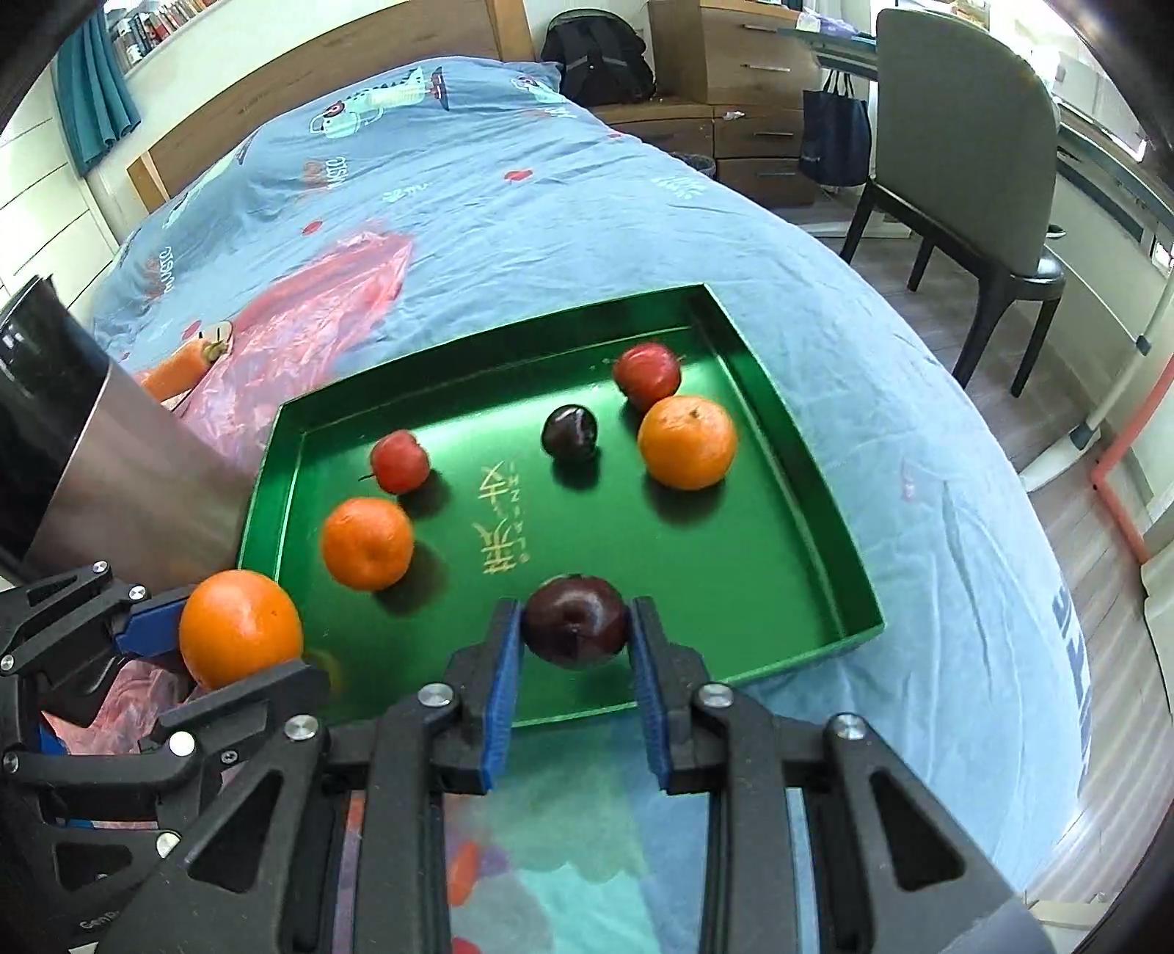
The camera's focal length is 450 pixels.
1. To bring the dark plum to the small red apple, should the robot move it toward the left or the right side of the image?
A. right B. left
B. left
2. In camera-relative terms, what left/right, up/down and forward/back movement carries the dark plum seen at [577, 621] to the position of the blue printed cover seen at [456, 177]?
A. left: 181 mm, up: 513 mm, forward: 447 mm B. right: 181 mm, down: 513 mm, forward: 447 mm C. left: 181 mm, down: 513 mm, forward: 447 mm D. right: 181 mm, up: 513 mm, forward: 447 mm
A. left: 181 mm, up: 513 mm, forward: 447 mm
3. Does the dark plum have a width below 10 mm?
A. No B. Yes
A. No
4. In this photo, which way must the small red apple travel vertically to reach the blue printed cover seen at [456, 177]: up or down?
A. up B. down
A. up
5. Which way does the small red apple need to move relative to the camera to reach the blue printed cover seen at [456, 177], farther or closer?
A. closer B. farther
B. farther
